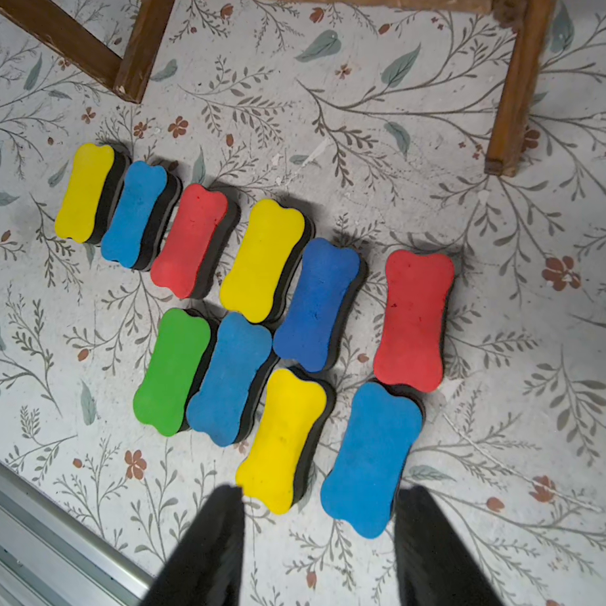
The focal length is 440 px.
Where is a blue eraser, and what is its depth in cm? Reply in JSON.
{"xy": [384, 427], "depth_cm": 24.1}
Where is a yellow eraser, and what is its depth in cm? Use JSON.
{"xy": [274, 468], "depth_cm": 25.4}
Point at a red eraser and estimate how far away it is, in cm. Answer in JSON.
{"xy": [419, 276], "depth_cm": 24.8}
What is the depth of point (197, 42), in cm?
35.7
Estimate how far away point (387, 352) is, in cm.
24.6
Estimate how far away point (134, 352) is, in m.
0.32
